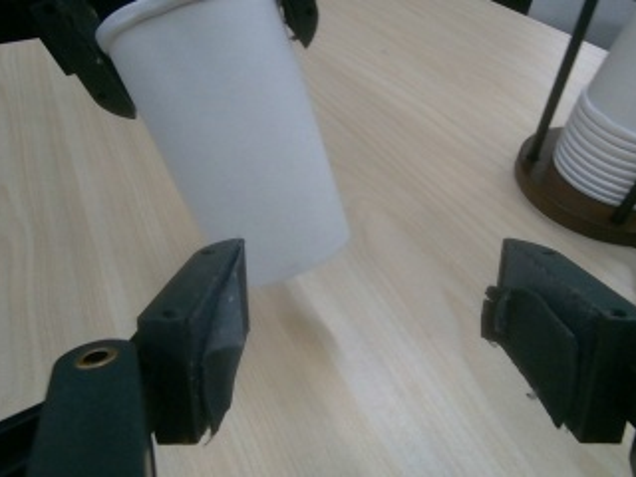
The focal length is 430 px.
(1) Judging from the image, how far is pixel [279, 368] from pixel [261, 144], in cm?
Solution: 10 centimeters
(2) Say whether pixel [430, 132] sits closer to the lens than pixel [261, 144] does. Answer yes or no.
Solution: no
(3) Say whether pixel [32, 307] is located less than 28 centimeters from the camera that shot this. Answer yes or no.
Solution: yes
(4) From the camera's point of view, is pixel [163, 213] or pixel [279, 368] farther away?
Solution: pixel [163, 213]
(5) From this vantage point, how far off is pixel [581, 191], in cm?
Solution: 25 centimeters
